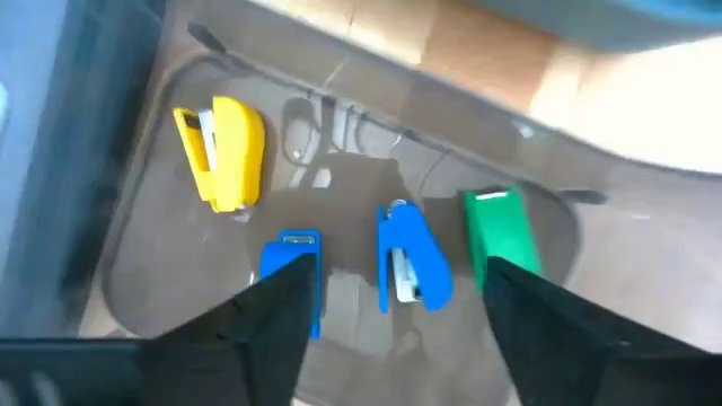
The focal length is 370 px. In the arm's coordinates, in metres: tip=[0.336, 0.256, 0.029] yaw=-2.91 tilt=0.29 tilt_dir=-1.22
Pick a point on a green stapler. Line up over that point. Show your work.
Green stapler: pixel (503, 230)
Spot straight below the gripper: (395, 258)
Offset right in the picture ~ 0.035 m
Offset up in the picture ~ 0.010 m
Picture right, in the arm's axes = (cos(yaw), sin(yaw)) = (cos(-2.91), sin(-2.91)) = (-0.973, -0.230)
Picture up, in the arm's axes = (-sin(yaw), cos(yaw)) = (0.230, -0.973)
Move = offset right * picture right + offset up * picture up = 0.035 * (-0.973, -0.230) + 0.010 * (0.230, -0.973) = (-0.032, -0.018) m
Goal = tip + move = (0.336, 0.256) + (-0.032, -0.018) = (0.304, 0.238) m
Length of the move = sqrt((-0.032)**2 + (-0.018)**2) = 0.037 m
Lined up to begin with (within 0.02 m)? 0.037 >= 0.02, so no
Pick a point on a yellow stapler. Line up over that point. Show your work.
Yellow stapler: pixel (226, 152)
Spot straight below the gripper: (395, 258)
Offset right in the picture ~ -0.055 m
Offset up in the picture ~ 0.037 m
Picture right, in the arm's axes = (cos(yaw), sin(yaw)) = (cos(-2.91), sin(-2.91)) = (-0.973, -0.230)
Picture up, in the arm's axes = (-sin(yaw), cos(yaw)) = (0.230, -0.973)
Move = offset right * picture right + offset up * picture up = -0.055 * (-0.973, -0.230) + 0.037 * (0.230, -0.973) = (0.062, -0.023) m
Goal = tip + move = (0.336, 0.256) + (0.062, -0.023) = (0.398, 0.233) m
Length of the move = sqrt(0.062**2 + (-0.023)**2) = 0.066 m
Lined up to begin with (within 0.02 m)? 0.066 >= 0.02, so no
